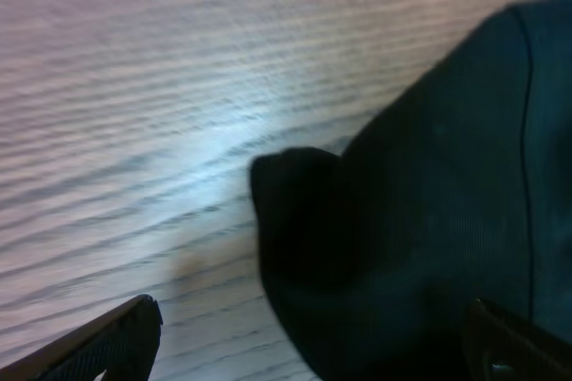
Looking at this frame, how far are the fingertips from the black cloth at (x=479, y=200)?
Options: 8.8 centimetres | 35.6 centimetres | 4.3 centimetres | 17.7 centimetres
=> 8.8 centimetres
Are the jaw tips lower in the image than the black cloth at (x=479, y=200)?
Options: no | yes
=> yes
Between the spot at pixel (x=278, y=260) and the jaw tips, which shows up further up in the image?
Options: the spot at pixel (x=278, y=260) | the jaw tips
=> the spot at pixel (x=278, y=260)
